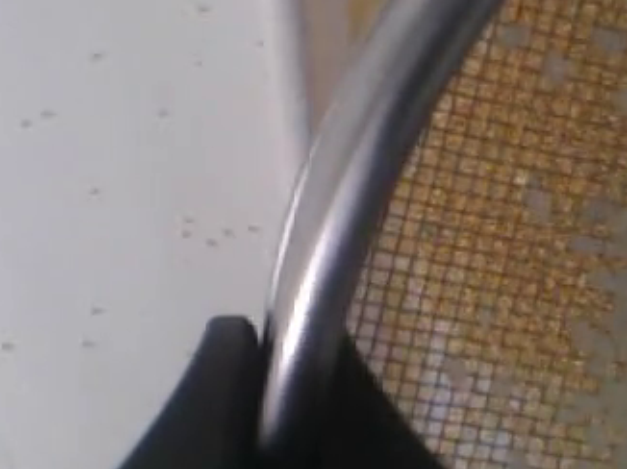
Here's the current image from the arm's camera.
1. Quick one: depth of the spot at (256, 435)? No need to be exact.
Depth: 9 centimeters.
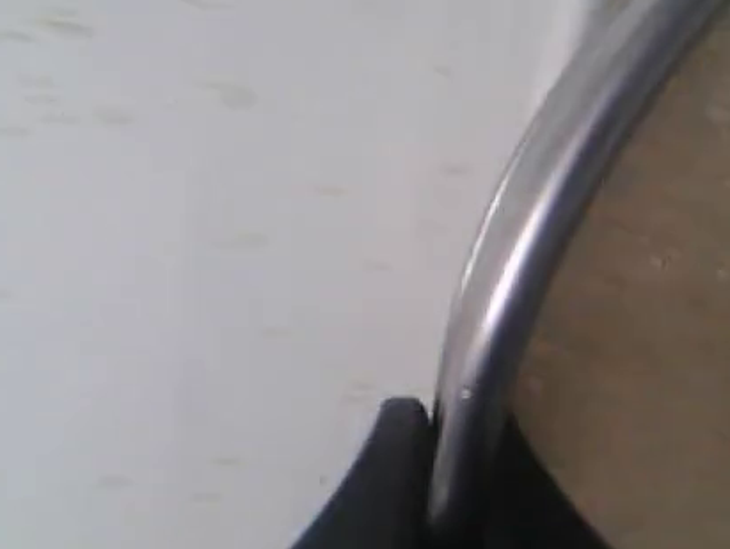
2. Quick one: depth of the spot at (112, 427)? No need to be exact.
Depth: 19 centimeters.
